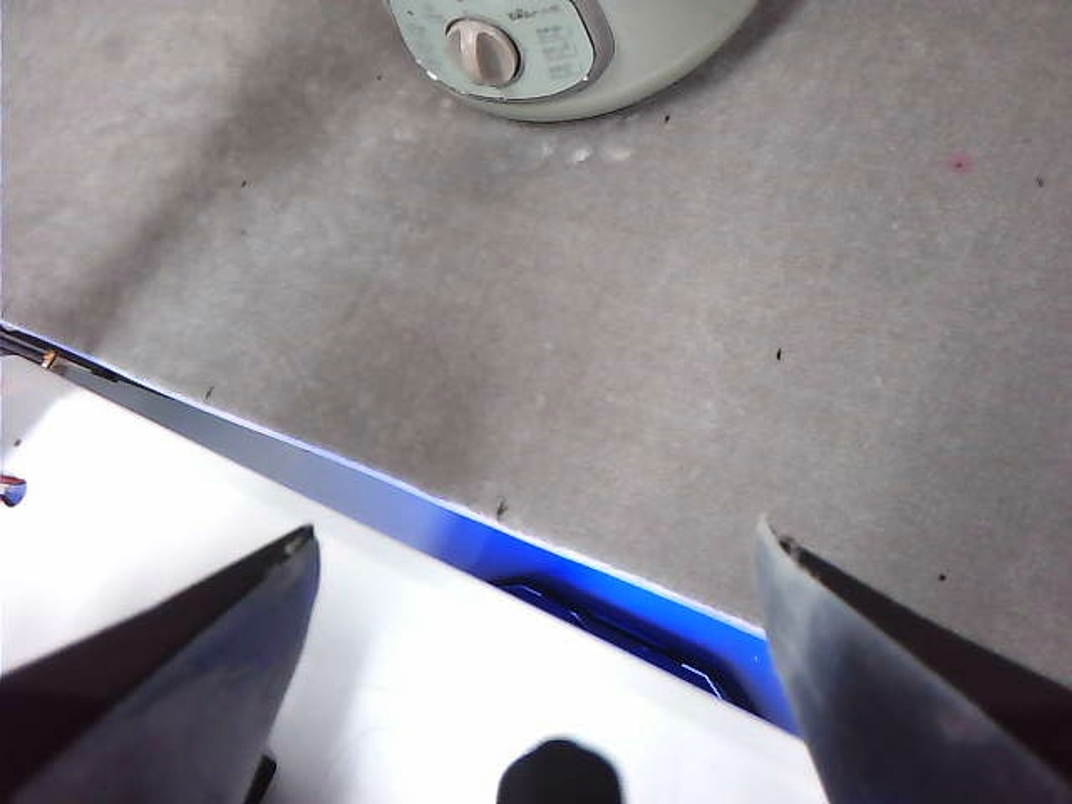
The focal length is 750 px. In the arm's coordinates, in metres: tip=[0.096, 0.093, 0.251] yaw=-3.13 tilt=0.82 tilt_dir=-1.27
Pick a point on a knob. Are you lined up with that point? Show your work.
Knob: at (481, 49)
Going straight down, the gripper lands at: (707, 673)
Error right in the image ≈ -0.080 m
Error up in the image ≈ 0.289 m
Image right, in the arm's axes = (cos(yaw), sin(yaw)) = (cos(-3.13), sin(-3.13)) = (-1.000, -0.012)
Image up, in the arm's axes = (-sin(yaw), cos(yaw)) = (0.012, -1.000)
Move = error right × image right + error up × image up = -0.080 × (-1.000, -0.012) + 0.289 × (0.012, -1.000) = (0.083, -0.288) m
Goal = tip + move = (0.096, 0.093) + (0.083, -0.288) = (0.179, -0.195) m
Distance to move = √(0.083² + (-0.288)²) = 0.300 m
Lined up (within 0.02 m)? 0.300 ≥ 0.02, so no
